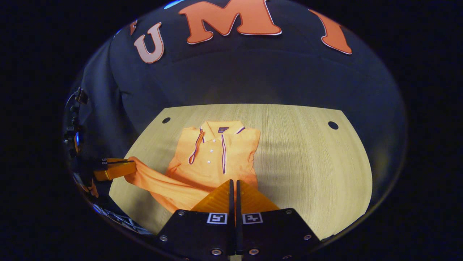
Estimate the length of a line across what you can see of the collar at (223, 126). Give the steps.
Actual span ≈ 14.3 cm
Endpoints: (204, 131), (241, 122)
Apparent span = √((241 − 204)² + (131 − 122)²) = 38 px
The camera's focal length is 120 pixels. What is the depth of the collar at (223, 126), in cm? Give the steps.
Distance = focal length × actual span ÷ apparent span = 120 × 14.3 ÷ 38 = 45.2 cm
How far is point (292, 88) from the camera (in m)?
0.417
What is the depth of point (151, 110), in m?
0.608
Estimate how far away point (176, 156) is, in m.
0.360
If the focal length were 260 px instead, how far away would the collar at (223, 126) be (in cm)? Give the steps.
Distance = focal length × actual span ÷ apparent span = 260 × 14.3 ÷ 38 = 97.8 cm
